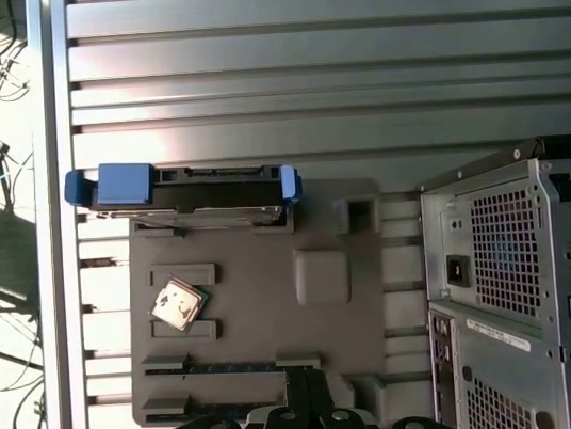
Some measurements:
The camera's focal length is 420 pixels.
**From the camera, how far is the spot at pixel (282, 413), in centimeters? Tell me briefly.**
About 11.0 centimeters.

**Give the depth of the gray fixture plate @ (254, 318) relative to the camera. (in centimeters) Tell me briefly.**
Around 36.1 centimeters.

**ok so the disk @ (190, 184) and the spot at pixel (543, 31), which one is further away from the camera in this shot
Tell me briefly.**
The spot at pixel (543, 31) is more distant.

